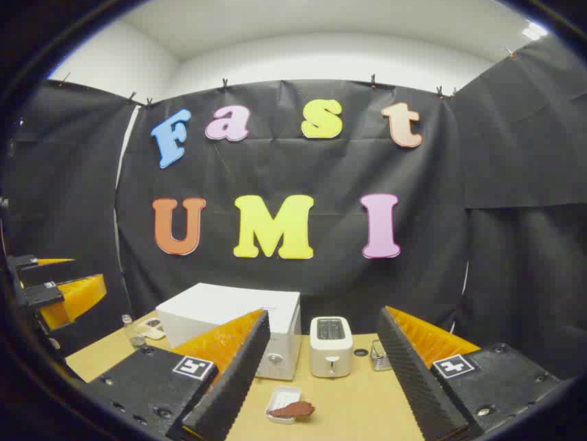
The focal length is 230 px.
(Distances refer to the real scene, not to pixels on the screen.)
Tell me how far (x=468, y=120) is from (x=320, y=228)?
1.00 m

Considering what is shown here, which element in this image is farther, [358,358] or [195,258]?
[195,258]

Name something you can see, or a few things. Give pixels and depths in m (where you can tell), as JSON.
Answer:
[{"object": "toaster", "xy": [331, 346], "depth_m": 0.524}, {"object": "food", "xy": [292, 408]}]

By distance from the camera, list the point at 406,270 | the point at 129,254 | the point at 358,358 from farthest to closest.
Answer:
the point at 129,254 > the point at 406,270 > the point at 358,358

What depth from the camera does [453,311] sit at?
0.84m

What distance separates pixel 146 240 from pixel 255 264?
0.66 metres

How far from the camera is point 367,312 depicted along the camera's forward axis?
2.990 ft

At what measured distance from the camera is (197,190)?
3.312 feet

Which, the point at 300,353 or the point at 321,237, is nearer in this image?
the point at 300,353

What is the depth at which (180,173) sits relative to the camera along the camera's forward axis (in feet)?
3.34

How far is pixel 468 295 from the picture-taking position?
0.78m

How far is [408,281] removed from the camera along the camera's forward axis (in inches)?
35.04

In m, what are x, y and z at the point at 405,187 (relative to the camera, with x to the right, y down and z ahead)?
(0.498, -0.175, 0.889)

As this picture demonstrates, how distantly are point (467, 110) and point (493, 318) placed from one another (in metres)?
1.14

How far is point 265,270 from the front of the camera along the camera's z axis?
97.5cm

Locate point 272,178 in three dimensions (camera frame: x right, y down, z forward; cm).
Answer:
(-10.0, -21.7, 99.9)

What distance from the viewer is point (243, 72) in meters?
1.00

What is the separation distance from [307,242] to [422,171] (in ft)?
2.15
